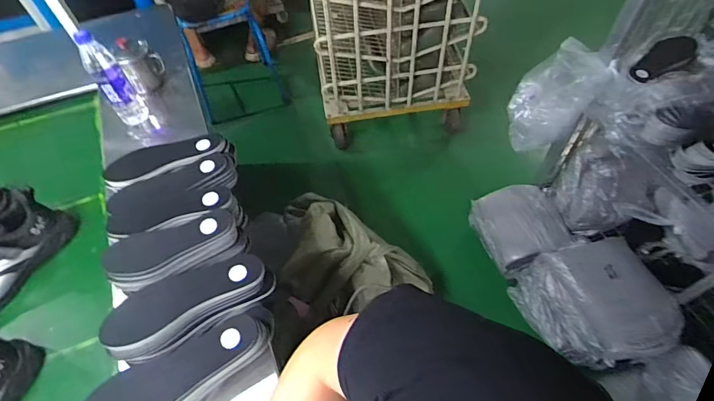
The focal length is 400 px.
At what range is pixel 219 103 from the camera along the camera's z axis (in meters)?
2.033

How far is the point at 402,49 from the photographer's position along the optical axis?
1447 mm

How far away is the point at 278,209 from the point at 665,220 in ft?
4.250

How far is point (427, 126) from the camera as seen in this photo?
180.2 centimetres

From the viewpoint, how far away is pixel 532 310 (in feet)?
4.002

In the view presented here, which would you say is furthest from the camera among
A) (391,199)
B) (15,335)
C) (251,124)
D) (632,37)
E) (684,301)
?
(251,124)

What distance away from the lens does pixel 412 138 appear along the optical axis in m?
1.713

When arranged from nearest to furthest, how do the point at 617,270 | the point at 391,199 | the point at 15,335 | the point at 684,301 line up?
the point at 15,335
the point at 617,270
the point at 684,301
the point at 391,199

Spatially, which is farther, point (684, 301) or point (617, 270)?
point (684, 301)

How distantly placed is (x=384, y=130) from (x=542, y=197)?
68.0cm

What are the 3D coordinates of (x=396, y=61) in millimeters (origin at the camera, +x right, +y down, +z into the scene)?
(146, -516, 1500)

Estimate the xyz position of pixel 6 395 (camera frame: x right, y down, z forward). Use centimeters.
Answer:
(-53.7, 29.9, 61.9)

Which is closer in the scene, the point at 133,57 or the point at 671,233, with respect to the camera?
the point at 133,57

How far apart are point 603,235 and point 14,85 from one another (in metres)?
2.849

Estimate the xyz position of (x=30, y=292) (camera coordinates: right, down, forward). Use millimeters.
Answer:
(-603, 171, 746)

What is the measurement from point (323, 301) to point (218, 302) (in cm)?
45.5

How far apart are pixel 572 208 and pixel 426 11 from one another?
2.623 feet

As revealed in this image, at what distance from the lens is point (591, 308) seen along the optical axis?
1.027 m

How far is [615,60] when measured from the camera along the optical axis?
0.966 m

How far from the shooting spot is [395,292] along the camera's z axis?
339 millimetres

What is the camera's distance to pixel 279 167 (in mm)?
1592

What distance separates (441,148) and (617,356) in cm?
116.6
